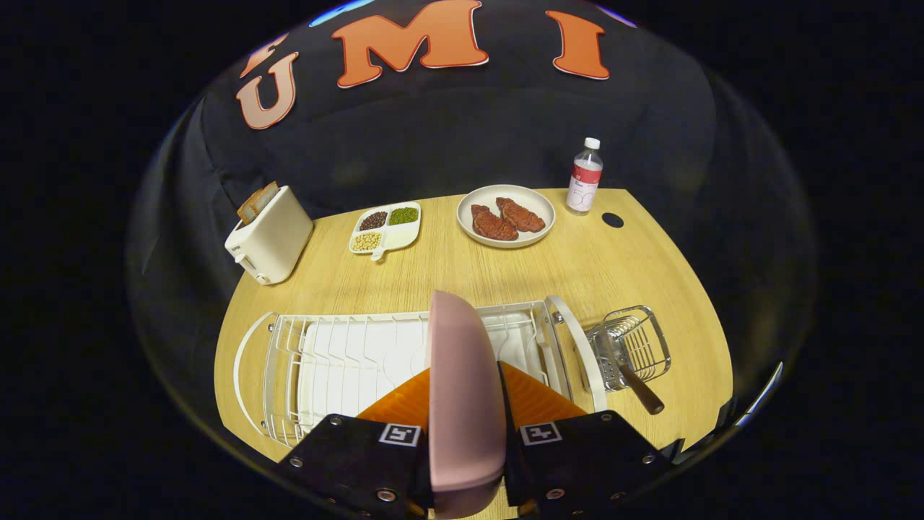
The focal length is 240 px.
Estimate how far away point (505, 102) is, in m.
0.386
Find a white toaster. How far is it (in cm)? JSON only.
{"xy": [268, 232], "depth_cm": 32.6}
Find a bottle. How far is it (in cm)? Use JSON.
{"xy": [588, 163], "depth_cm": 35.8}
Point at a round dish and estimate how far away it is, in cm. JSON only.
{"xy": [528, 197], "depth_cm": 47.5}
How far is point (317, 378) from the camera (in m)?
0.257
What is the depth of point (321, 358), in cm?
27.8
